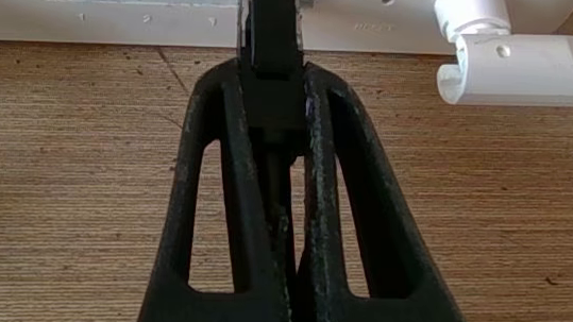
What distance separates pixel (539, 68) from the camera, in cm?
13.7 cm

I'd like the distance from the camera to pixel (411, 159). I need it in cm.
15.2 cm

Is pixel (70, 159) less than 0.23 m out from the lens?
yep

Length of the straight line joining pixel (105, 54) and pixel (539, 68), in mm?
89 mm

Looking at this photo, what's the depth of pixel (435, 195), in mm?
149 mm

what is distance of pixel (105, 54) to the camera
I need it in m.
0.148 m

